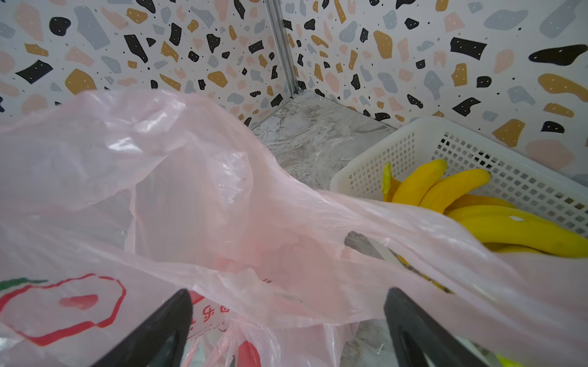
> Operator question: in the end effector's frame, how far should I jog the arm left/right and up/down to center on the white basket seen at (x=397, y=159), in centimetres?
22.1 centimeters right, 6.4 centimeters down
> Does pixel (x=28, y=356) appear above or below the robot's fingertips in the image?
below
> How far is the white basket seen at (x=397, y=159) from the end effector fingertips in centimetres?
41.1 centimeters
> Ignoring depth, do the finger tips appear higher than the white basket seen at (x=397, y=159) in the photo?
no
